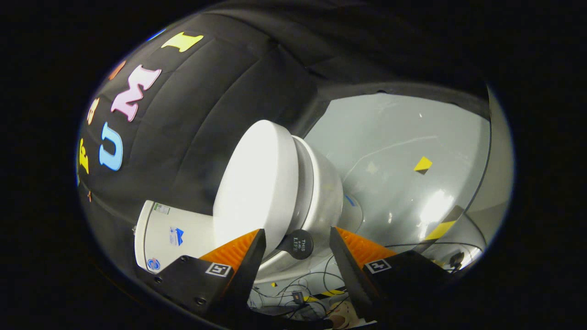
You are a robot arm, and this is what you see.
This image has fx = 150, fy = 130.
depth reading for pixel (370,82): 57.0 centimeters
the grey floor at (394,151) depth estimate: 41.7 centimeters
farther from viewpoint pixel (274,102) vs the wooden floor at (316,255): not in view
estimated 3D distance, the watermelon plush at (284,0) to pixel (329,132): can't see any watermelon plush
